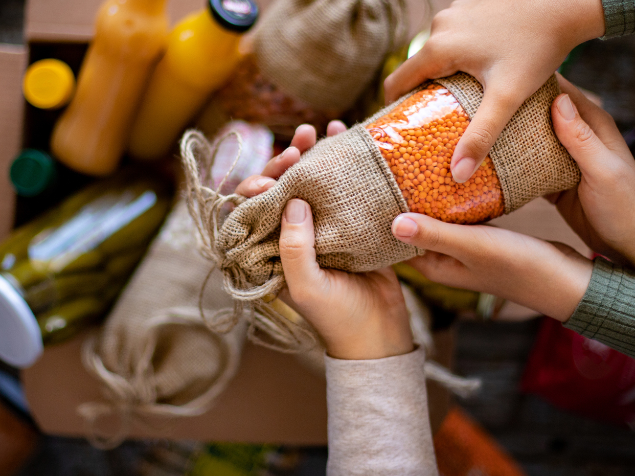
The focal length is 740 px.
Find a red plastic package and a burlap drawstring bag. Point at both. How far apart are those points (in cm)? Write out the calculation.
Red plastic package: pixel (624, 386), depth ≈ 67.4 cm
Burlap drawstring bag: pixel (355, 201), depth ≈ 40.5 cm
Difference in the image plane ≈ 32.8 cm
Depth difference = 67.4 - 40.5 = 26.9 cm
Total distance = √(difference in the image plane² + depth difference²) = √(32.8² + 26.9²) = 42.4 cm
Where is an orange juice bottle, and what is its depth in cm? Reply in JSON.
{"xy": [117, 67], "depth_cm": 54.8}
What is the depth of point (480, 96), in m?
0.413
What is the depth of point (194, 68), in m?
0.535
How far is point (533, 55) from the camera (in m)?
0.413
